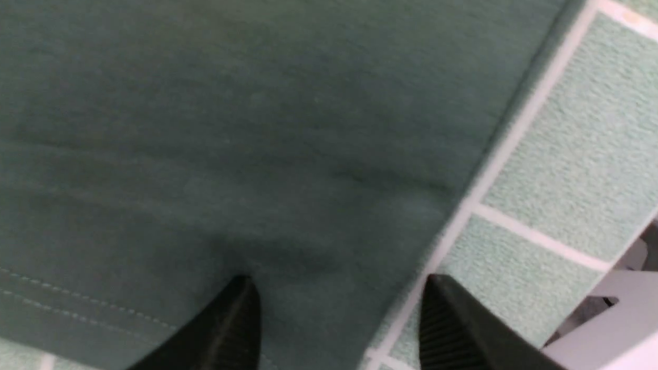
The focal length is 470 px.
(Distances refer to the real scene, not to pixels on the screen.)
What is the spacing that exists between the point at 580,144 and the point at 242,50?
0.249 feet

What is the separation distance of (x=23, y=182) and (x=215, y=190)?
0.042m

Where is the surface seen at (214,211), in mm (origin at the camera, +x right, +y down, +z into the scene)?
(-26, 6, 108)

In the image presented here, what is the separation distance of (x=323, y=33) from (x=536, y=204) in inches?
2.47

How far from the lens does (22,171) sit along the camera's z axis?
0.105m

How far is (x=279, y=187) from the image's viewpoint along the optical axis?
4.21 inches

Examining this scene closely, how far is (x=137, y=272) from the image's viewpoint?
0.114 meters

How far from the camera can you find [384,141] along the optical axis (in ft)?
0.339

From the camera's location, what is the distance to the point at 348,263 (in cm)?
11.3

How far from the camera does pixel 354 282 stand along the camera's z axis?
0.115 m

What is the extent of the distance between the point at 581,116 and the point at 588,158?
0.010 metres

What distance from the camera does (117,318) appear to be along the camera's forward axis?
0.117m

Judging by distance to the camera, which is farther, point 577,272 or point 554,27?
point 577,272

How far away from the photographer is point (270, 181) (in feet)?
0.350

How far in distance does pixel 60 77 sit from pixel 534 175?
105 millimetres

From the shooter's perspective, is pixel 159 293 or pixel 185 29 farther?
pixel 159 293

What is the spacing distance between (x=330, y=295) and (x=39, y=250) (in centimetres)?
6.9

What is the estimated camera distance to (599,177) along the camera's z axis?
108mm

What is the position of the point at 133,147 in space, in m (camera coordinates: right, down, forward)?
(-0.043, -0.008, 0.105)

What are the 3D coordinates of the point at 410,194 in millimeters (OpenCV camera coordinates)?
(18, 2, 107)
